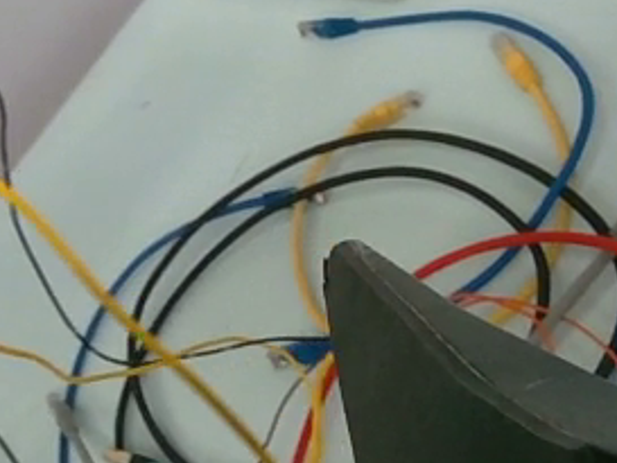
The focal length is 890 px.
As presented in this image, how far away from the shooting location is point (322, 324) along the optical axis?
525mm

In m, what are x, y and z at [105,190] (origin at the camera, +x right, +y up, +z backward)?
(-0.162, 0.032, -0.690)

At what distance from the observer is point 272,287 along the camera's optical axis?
0.558 m

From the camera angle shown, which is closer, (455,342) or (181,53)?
(455,342)

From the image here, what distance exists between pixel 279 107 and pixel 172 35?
6.67 inches

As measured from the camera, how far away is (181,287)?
58.7cm

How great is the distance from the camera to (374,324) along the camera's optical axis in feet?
0.397

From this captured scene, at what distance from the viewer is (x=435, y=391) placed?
95 mm

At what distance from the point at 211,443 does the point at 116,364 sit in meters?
0.105

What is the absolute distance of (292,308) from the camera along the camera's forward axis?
0.542 m

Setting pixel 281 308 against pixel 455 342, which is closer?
pixel 455 342

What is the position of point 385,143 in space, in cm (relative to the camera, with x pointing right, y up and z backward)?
(4.7, 5.6, -56.8)

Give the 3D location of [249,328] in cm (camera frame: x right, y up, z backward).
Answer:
(-3.7, -5.9, -55.2)

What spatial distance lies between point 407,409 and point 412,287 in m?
0.020

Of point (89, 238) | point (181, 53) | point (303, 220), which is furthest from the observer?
point (181, 53)

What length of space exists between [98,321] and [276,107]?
0.199 m

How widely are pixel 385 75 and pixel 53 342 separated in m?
0.303

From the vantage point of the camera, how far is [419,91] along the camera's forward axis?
57.9cm

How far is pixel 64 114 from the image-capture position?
77.8 centimetres

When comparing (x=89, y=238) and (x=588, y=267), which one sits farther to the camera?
(x=89, y=238)

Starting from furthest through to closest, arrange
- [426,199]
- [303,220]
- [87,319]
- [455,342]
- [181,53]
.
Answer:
1. [181,53]
2. [87,319]
3. [303,220]
4. [426,199]
5. [455,342]

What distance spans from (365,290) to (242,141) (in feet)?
1.712

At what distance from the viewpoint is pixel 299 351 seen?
51.8 cm
